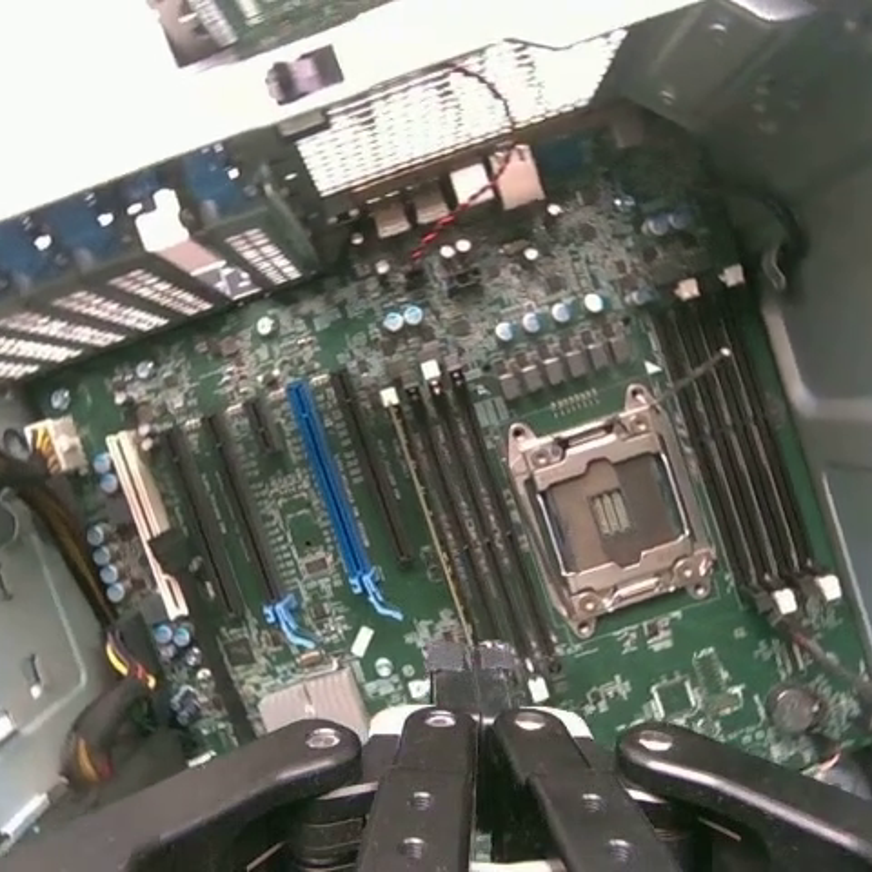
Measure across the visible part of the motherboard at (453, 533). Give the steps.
Physical size: about 30.5 cm
Edge pixels: (154, 640), (785, 415)
Apparent size = sqrt((785 - 154)^2 + (640 - 415)^2) = 670 px
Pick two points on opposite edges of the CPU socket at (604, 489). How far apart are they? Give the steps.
Physical size: about 8.3 cm
Edge pixels: (584, 426), (641, 600)
Apparent size = sqrt((641 - 584)^2 + (600 - 426)^2) = 183 px
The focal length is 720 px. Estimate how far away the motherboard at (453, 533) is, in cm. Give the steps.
Distance from the camera = focal length * physical size / apparent size = 720 * 30.5 / 670 = 32.8 cm
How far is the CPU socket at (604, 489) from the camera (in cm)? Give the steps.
Distance from the camera = focal length * physical size / apparent size = 720 * 8.3 / 183 = 32.7 cm
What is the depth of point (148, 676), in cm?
28.9
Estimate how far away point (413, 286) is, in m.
0.32
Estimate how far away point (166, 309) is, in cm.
29.1
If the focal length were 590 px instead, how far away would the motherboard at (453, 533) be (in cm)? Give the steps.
Distance from the camera = focal length * physical size / apparent size = 590 * 30.5 / 670 = 26.9 cm
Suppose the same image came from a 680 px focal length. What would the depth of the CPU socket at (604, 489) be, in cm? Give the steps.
Distance from the camera = focal length * physical size / apparent size = 680 * 8.3 / 183 = 30.8 cm
